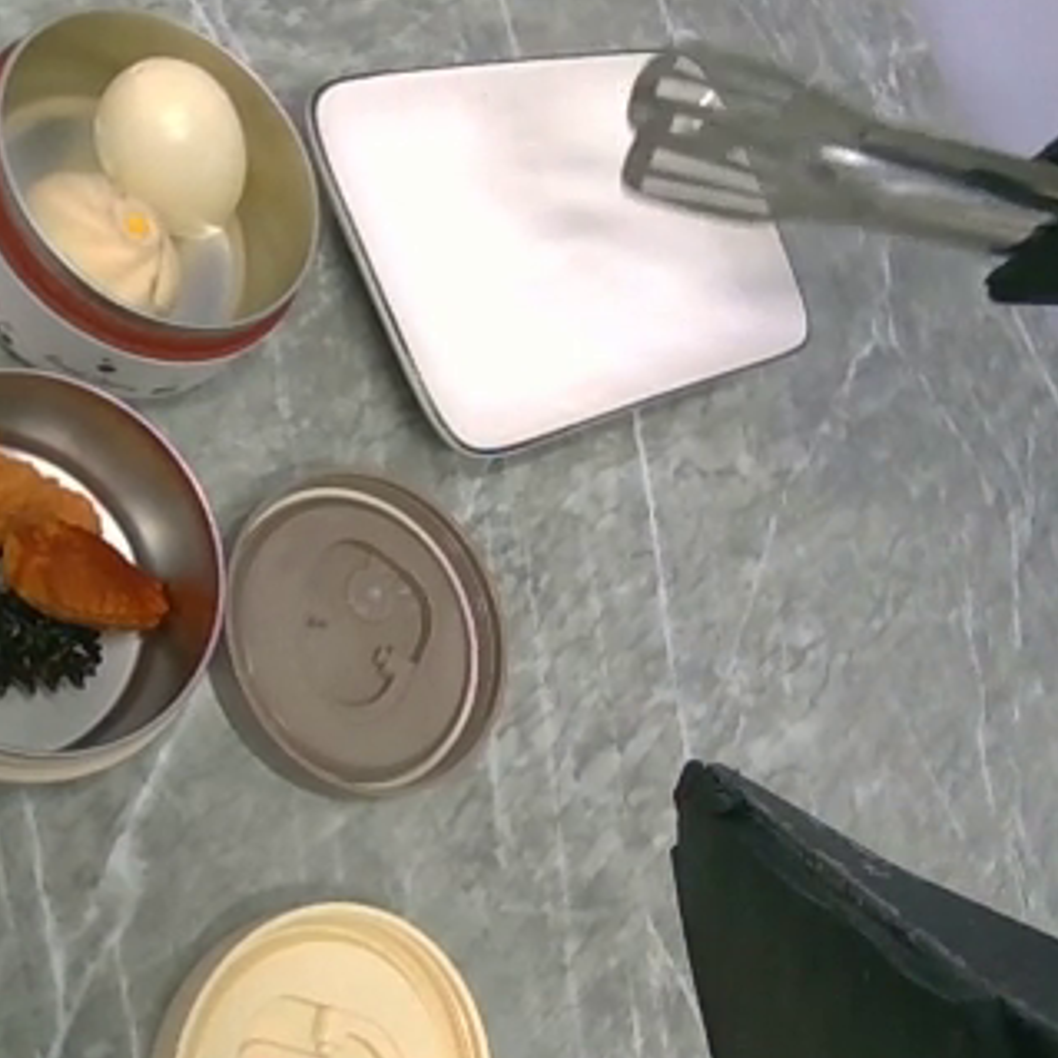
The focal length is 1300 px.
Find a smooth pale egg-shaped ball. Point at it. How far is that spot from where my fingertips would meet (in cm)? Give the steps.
Where the fingertips would meet: pixel (298, 786), depth ~ 14.9 cm
Smooth pale egg-shaped ball: pixel (167, 117), depth ~ 41.3 cm
Ahead = object depth - fingertip depth = 41.3 - 14.9 = 26.4 cm
Right of the fingertips ~ -5.2 cm
Down from the fingertips ~ -18.2 cm
Straight-line distance = sqrt(ahead**2 + right**2 + down**2) = sqrt(26.4**2 + (-5.2)**2 + (-18.2)**2) = 32.5 cm
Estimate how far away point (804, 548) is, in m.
0.621
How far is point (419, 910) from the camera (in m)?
0.455
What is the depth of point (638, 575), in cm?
55.4
